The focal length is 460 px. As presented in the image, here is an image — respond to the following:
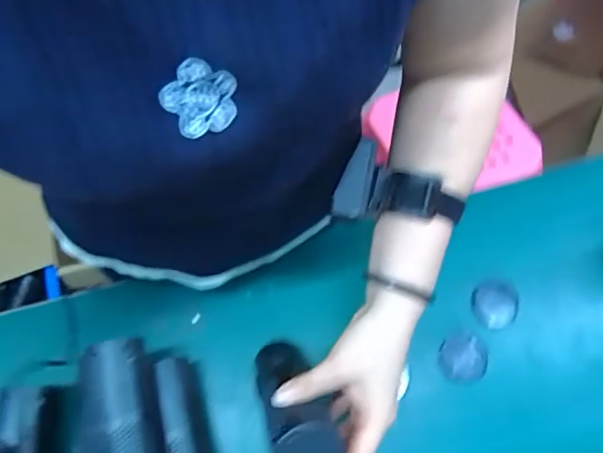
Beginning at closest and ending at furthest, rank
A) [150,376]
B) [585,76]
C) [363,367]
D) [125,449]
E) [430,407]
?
[363,367], [125,449], [150,376], [430,407], [585,76]

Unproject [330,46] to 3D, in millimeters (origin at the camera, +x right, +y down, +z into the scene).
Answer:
(14, -85, 218)

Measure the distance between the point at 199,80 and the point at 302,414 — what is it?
0.801 feet

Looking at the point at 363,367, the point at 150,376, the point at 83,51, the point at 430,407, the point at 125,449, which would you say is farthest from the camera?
the point at 430,407

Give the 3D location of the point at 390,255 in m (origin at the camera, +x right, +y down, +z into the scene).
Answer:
(0.070, 0.023, 0.363)

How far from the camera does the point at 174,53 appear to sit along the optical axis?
21.0 cm

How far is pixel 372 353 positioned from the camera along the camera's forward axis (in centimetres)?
34.7

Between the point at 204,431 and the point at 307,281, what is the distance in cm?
19.0

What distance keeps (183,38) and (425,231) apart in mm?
227

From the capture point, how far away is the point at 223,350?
518mm

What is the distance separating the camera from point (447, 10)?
11.40 inches

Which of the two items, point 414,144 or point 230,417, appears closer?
point 414,144

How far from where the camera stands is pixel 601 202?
2.059 ft

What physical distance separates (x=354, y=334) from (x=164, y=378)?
8.29 inches

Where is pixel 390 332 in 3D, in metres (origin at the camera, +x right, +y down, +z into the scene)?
(0.067, 0.080, 0.347)

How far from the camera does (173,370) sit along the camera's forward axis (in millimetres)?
465

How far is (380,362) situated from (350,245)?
0.193 m

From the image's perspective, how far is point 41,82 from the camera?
20.2cm

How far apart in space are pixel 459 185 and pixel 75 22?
0.274m

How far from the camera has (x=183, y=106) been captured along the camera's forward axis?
0.228 m

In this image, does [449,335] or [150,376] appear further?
[449,335]

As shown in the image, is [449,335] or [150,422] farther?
[449,335]

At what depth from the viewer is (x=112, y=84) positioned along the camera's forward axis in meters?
0.212
